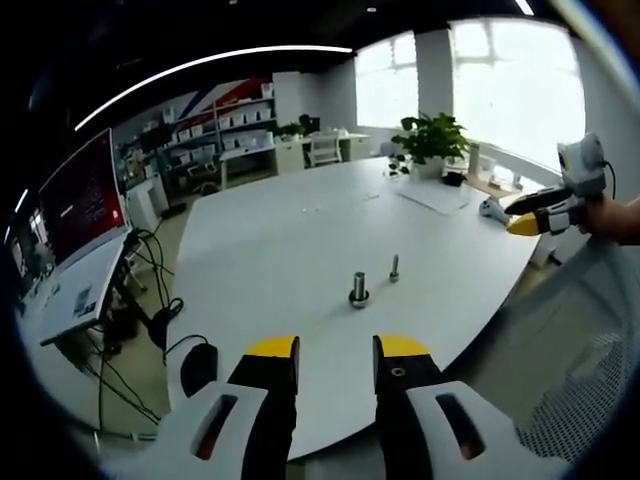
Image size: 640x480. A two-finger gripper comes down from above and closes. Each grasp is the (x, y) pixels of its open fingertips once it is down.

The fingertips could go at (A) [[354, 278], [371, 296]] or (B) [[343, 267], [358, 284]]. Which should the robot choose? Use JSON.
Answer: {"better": "A", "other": "finger_hits_object"}

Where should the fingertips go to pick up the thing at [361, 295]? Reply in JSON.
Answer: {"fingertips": [[344, 297], [371, 279]]}

